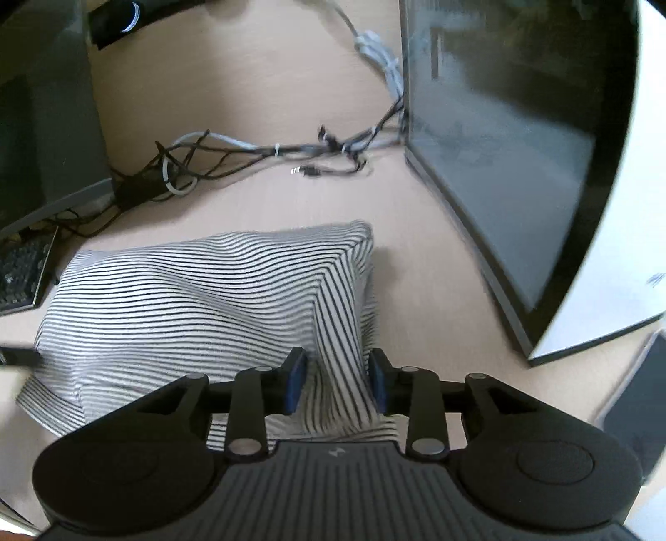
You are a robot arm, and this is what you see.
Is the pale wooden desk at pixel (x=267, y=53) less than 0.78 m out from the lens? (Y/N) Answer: Y
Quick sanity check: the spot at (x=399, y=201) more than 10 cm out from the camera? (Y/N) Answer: Y
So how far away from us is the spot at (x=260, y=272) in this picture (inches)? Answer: roughly 6.4 in
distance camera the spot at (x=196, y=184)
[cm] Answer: roughly 43.5 cm
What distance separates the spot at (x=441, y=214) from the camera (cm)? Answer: roughly 32.5 cm
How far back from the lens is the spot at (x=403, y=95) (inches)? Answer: roughly 14.5 in
